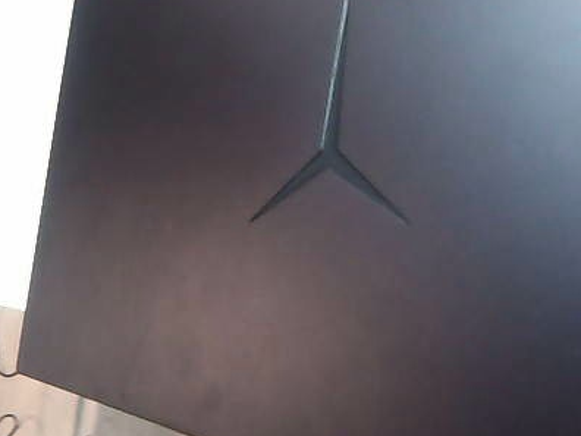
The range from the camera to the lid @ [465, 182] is 17.7 centimetres.
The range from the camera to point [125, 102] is 29.3 centimetres.
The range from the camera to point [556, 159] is 16.3 centimetres.
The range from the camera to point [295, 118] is 22.2 centimetres.
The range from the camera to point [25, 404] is 144.2 centimetres.
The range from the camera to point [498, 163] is 17.2 centimetres.
